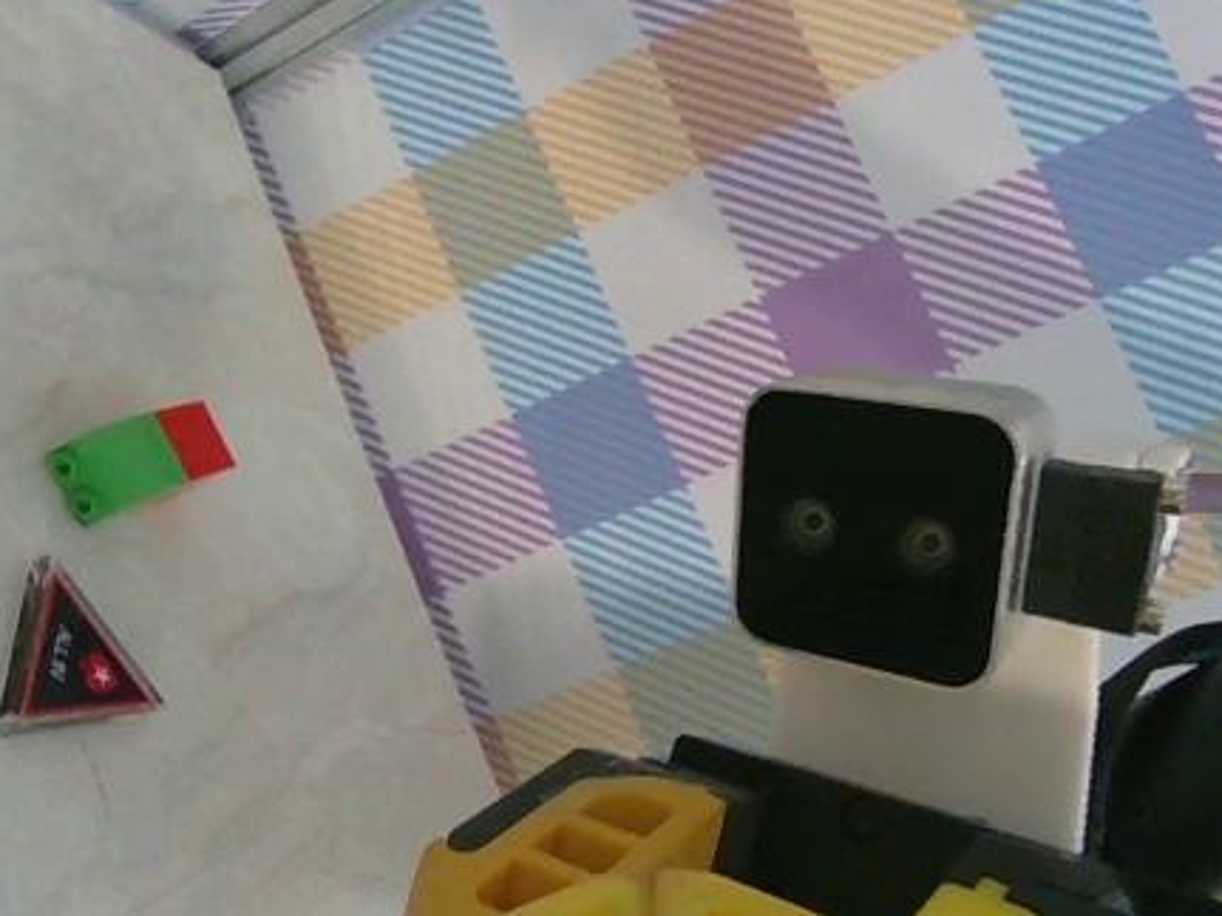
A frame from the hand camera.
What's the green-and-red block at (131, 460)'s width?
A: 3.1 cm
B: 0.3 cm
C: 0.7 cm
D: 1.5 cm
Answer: A
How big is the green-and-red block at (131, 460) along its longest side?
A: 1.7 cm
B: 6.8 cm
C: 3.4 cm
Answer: B
